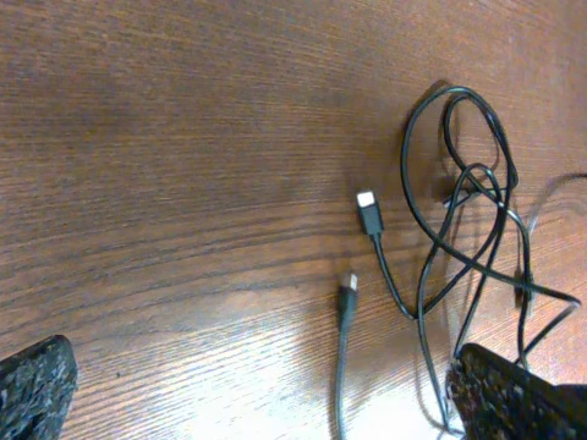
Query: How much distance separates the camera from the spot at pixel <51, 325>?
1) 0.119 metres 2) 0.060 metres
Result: 1)
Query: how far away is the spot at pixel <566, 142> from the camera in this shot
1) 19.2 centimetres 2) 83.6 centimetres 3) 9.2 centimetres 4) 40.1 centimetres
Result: 4)
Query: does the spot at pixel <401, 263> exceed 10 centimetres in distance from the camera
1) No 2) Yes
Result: 2)
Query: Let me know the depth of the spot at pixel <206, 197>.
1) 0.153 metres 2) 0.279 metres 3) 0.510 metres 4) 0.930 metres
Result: 1)
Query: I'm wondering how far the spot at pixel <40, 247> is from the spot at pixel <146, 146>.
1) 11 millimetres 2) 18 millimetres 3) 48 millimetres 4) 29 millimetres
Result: 3)
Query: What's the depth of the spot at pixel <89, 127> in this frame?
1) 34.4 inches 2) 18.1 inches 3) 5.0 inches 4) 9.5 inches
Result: 3)
